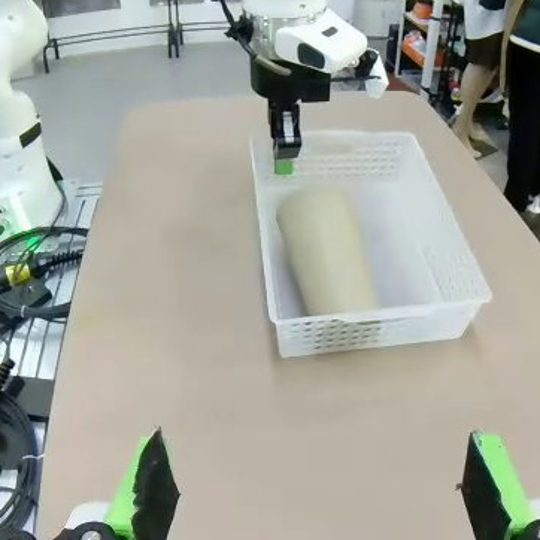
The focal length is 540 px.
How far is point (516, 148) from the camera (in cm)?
207.7
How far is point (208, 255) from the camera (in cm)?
63.5
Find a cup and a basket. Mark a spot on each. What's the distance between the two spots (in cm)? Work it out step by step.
Cup: pixel (322, 258), depth: about 51.4 cm
Basket: pixel (378, 331), depth: about 51.1 cm
Gap across the image: about 8.7 cm
Depth gap = 51.4 - 51.1 = 0.3 cm
Straight-line distance = sqrt(gap across the image^2 + depth gap^2) = sqrt(8.7^2 + 0.3^2) = 8.7 cm
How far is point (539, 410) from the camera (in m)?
0.490
